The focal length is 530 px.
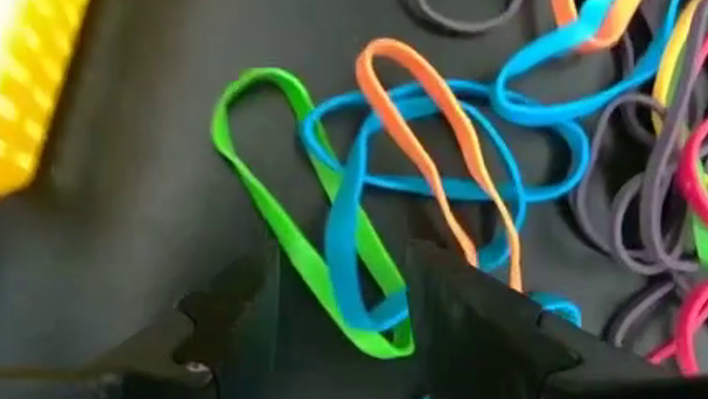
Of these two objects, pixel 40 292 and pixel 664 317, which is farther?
pixel 664 317

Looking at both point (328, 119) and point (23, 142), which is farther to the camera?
point (328, 119)

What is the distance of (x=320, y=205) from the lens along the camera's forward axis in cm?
13.7

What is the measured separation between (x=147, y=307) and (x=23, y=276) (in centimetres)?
3.0

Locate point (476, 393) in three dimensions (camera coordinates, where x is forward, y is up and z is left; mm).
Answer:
(78, -27, -17)

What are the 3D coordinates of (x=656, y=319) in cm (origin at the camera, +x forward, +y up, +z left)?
(15.5, -3.2, -8.1)

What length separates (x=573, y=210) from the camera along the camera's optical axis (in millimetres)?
151

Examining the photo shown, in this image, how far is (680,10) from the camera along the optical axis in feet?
0.52

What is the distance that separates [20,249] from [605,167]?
0.15 meters

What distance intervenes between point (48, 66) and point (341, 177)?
7.1 centimetres

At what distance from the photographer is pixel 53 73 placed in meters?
0.11

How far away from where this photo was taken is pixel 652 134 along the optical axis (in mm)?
154

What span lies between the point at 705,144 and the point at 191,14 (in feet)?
0.46

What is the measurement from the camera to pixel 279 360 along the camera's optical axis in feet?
0.43

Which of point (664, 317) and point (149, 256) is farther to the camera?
point (664, 317)

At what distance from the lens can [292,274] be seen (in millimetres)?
134

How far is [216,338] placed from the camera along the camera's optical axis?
0.06m
